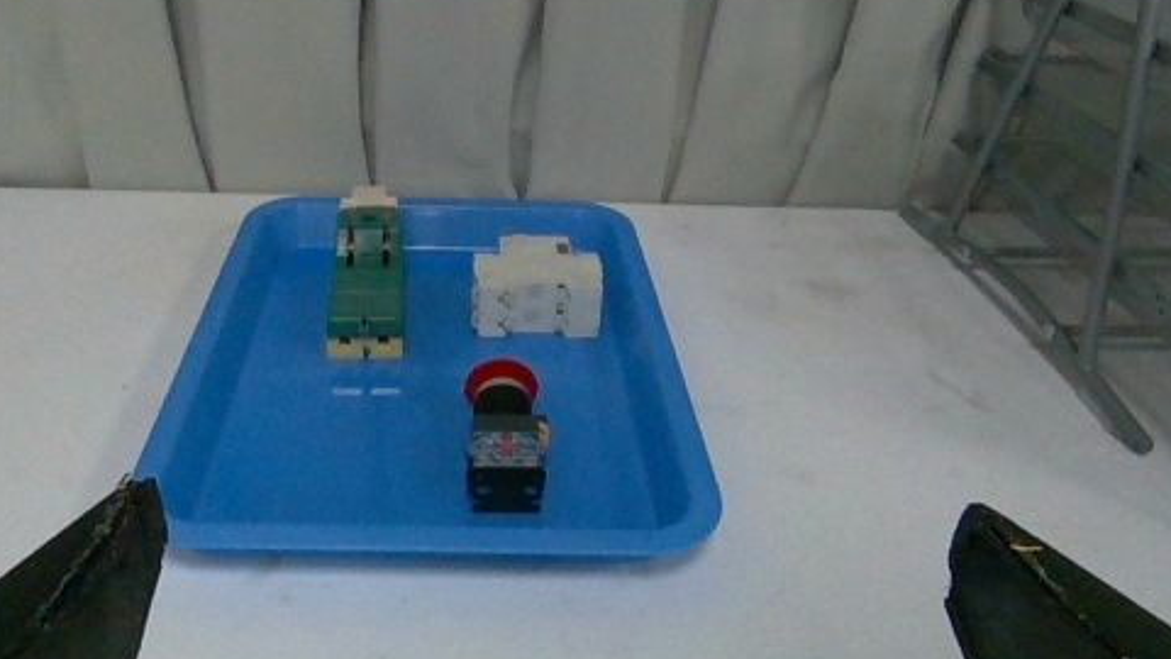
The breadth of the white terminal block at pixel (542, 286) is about 2.9 in.
